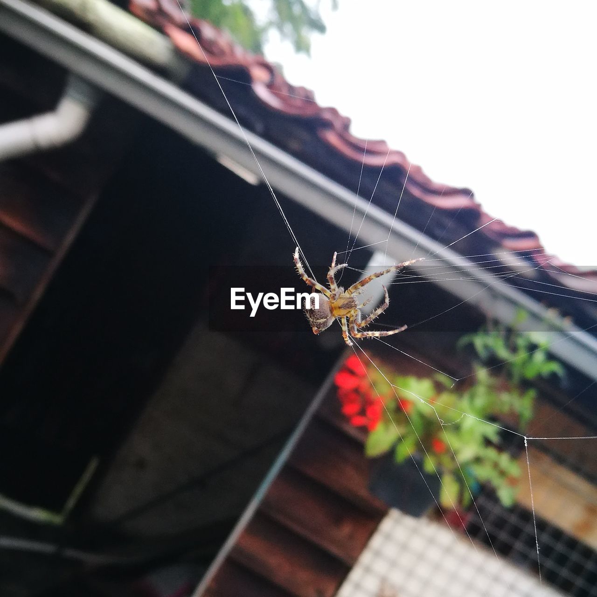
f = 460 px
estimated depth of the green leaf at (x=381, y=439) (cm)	120
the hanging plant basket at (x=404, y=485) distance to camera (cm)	120
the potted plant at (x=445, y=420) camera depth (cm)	116
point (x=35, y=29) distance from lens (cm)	102
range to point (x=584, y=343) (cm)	113
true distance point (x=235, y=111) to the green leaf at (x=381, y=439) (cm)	90
